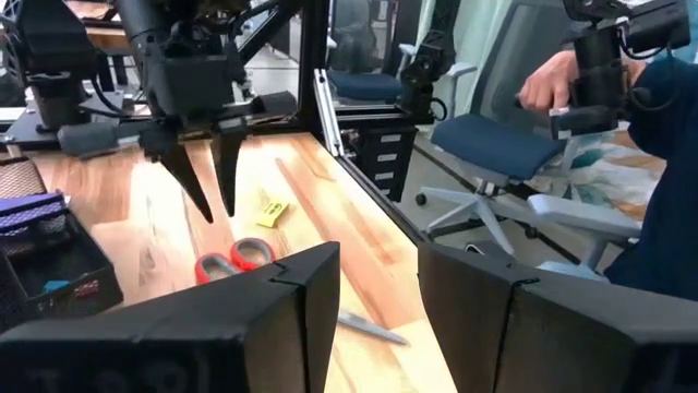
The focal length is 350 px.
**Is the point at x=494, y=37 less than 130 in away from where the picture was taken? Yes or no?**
yes

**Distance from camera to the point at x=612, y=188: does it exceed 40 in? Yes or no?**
yes

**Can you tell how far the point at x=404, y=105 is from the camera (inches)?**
Estimated at 29.6 in.

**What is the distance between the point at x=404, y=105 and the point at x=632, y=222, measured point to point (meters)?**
Estimated: 0.598 m.

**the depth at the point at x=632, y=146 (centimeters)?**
Somewhere near 178.5 cm.

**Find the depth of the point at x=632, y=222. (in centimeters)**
I'd say 81.1 cm.

